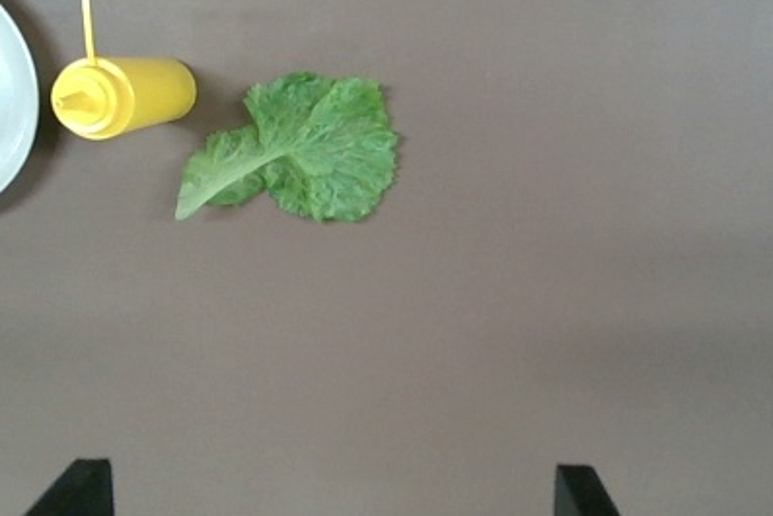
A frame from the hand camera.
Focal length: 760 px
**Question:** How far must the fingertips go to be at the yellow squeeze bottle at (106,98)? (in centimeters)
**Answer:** 32.4 centimeters.

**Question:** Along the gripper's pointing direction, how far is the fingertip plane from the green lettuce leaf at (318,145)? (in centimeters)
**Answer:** 40.4 centimeters.

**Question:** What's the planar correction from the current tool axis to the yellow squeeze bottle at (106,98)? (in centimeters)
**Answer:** Left: 14.7 centimeters / up: 9.0 centimeters.

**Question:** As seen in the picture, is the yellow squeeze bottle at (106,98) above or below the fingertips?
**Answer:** Above.

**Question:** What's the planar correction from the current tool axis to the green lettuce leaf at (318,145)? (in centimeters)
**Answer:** Left: 3.8 centimeters / up: 6.0 centimeters.

